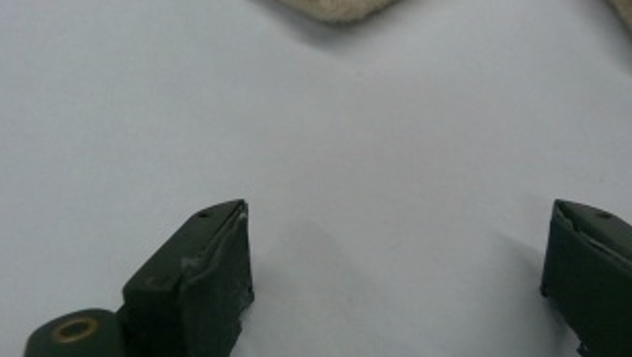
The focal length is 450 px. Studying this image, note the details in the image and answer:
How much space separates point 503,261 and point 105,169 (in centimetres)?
10.9

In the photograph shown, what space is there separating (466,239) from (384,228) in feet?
0.068

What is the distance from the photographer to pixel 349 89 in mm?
137

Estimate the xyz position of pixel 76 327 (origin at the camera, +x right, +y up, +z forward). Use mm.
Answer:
(-33, -21, 65)

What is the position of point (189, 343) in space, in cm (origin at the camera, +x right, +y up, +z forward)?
(-1.8, -2.4, 6.4)

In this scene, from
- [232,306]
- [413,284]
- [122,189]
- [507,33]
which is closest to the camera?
[232,306]

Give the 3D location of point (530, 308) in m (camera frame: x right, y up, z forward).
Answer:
(0.050, -0.030, 0.097)

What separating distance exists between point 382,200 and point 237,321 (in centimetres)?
5.1

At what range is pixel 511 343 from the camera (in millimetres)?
94

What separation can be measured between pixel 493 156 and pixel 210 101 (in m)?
0.085

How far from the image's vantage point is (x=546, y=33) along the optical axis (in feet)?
0.476

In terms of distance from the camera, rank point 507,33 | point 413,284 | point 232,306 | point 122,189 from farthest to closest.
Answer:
point 507,33 > point 122,189 > point 413,284 > point 232,306

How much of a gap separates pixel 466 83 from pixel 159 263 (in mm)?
105

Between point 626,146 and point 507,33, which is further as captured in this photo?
point 507,33

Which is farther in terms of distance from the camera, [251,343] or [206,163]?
[206,163]

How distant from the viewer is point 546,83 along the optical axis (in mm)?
133

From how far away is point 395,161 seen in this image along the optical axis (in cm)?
12.2

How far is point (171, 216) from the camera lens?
0.119m

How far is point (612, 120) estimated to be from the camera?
12.4 centimetres

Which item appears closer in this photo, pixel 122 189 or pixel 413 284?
pixel 413 284

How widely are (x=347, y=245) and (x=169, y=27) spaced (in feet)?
0.332

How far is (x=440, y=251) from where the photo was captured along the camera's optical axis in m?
0.107

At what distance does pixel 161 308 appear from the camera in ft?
0.207
